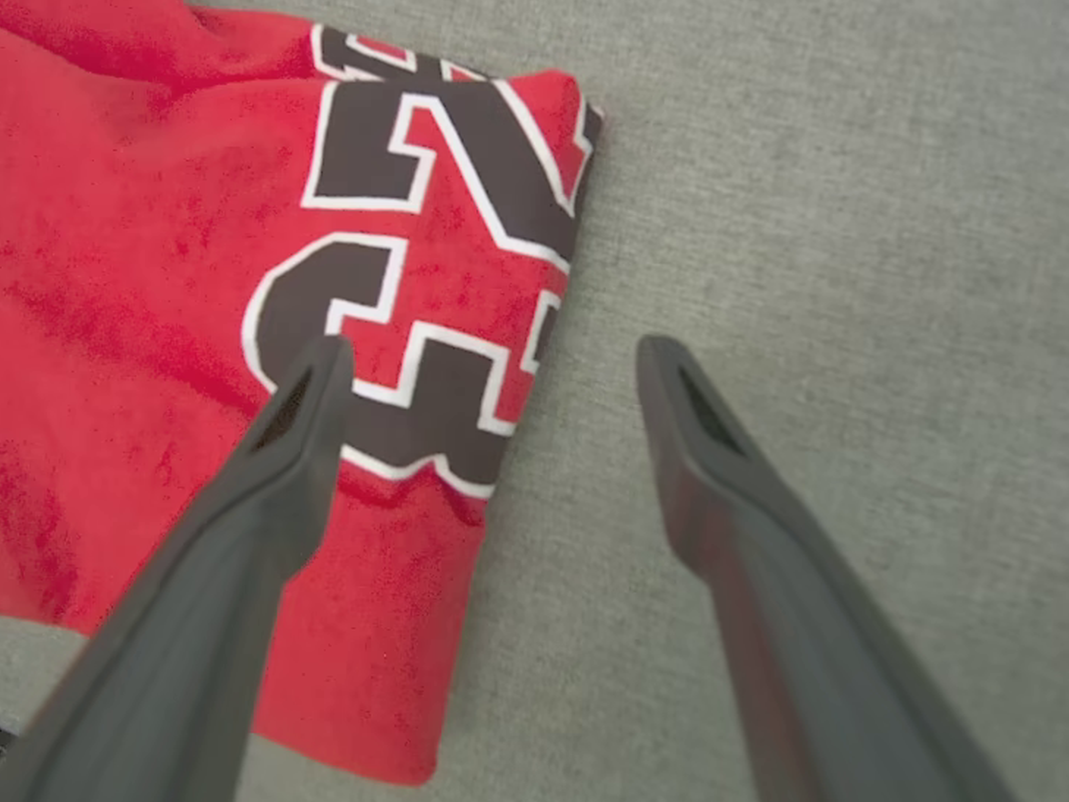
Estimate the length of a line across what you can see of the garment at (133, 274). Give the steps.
Real size ≈ 15.7 cm
Edge pixels: (22, 616), (220, 10)
Size in pixels = √((220 - 22)² + (616 - 10)²) = 638 px
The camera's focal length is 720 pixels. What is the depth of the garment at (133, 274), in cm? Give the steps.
Distance = focal length × real size / size in pixels = 720 × 15.7 / 638 = 17.7 cm
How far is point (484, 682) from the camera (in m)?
0.167
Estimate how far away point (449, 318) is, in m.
0.143
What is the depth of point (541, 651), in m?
0.165
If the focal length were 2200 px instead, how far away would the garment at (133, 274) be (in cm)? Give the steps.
Distance = focal length × real size / size in pixels = 2200 × 15.7 / 638 = 54.1 cm
